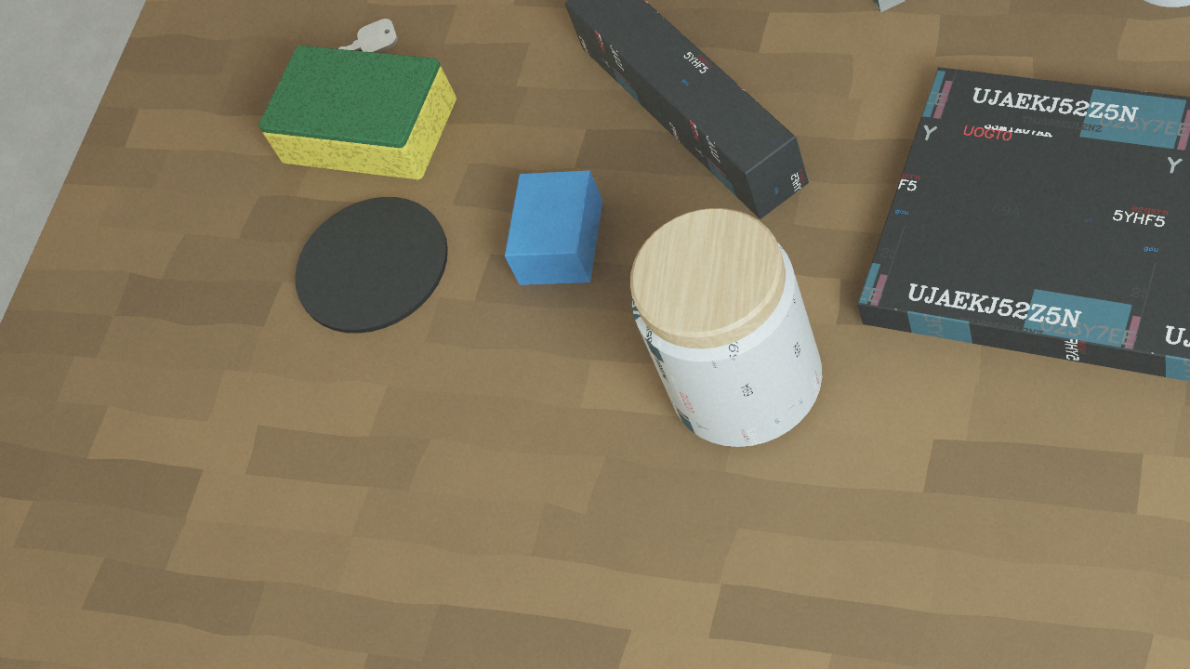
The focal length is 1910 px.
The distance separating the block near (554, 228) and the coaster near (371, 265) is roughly 12.9 cm.
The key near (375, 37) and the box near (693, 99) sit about 26.4 cm from each other.
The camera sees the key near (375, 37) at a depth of 128.1 cm.
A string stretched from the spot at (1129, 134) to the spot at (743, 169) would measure 21.5 cm.
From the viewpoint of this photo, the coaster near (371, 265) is 117.7 cm away.
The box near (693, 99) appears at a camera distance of 112.5 cm.
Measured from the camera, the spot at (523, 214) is 113.0 cm away.
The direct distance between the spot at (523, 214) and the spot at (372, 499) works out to 19.0 cm.
